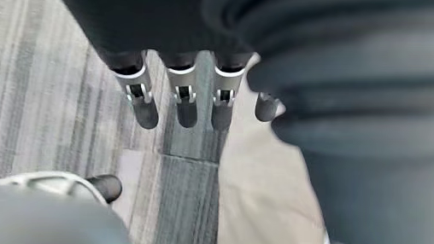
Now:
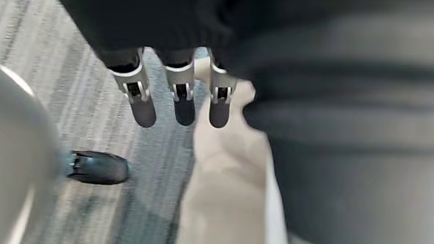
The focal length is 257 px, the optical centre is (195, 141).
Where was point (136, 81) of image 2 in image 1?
on the gripper
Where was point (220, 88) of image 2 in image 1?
on the gripper
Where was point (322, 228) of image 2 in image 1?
on the gripper
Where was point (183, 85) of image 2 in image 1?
on the gripper
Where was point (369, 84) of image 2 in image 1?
on the gripper
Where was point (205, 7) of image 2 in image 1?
on the gripper
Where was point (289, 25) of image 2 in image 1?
on the gripper
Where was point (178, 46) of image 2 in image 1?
on the gripper
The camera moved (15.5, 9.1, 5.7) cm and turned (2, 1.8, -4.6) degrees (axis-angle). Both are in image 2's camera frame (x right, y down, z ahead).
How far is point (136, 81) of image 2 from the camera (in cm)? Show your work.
Same point in image 1: it moves with the camera, so can't triangulate
Estimated depth ≈ 13.2 cm
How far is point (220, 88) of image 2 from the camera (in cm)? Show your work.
Same point in image 1: it moves with the camera, so can't triangulate
Estimated depth ≈ 14.4 cm
